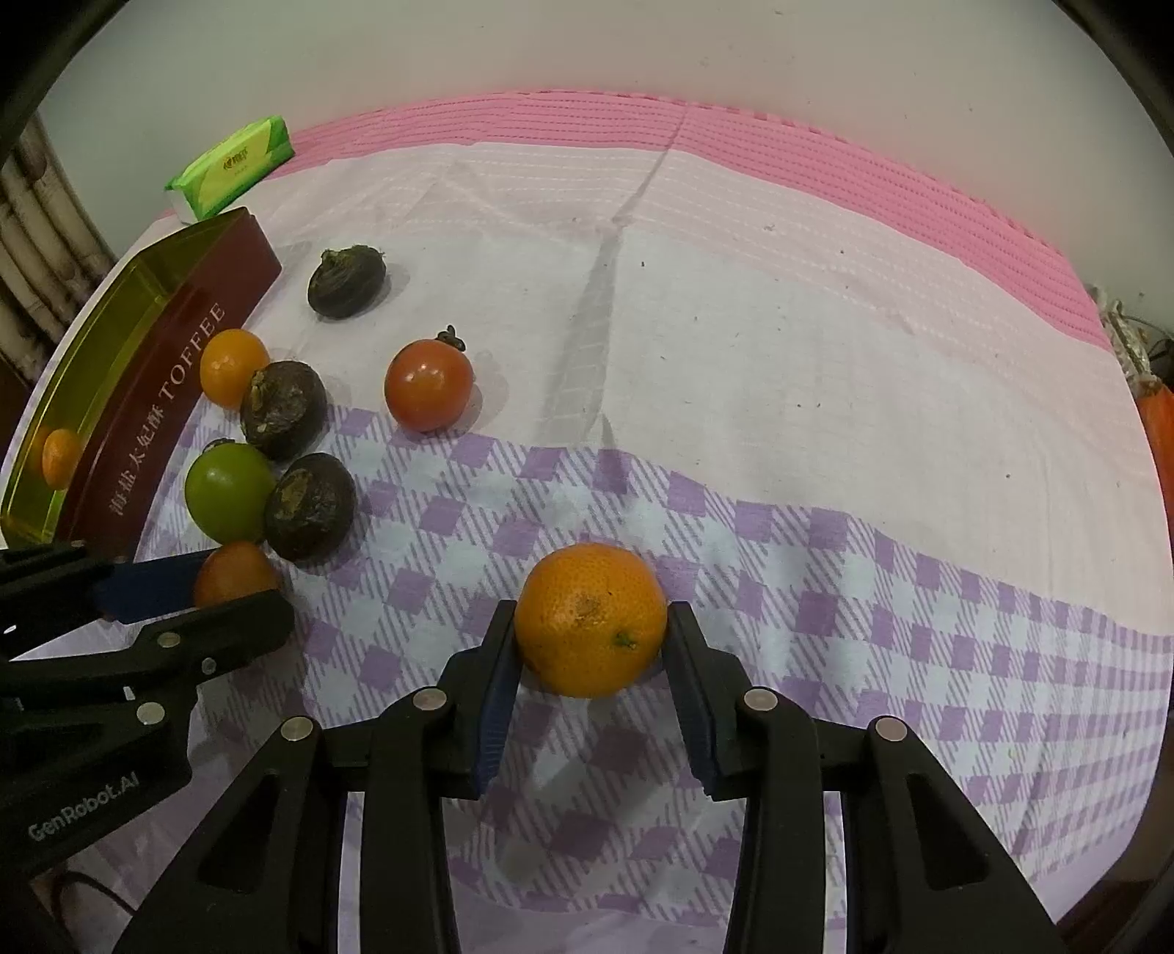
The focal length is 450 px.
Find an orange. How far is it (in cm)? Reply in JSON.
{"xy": [588, 617], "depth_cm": 9.7}
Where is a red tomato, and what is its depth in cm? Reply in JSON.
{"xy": [430, 376], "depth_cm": 13.5}
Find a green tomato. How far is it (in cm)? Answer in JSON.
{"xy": [230, 481], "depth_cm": 11.5}
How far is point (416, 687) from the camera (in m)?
0.119
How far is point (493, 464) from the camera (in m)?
0.149
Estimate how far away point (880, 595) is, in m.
0.127
